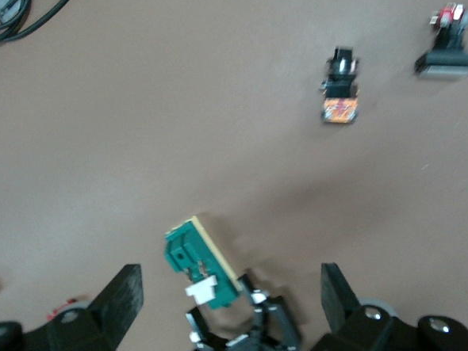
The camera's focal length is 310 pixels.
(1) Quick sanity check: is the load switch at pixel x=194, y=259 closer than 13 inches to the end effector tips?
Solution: yes
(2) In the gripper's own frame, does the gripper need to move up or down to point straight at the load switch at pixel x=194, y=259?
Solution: down
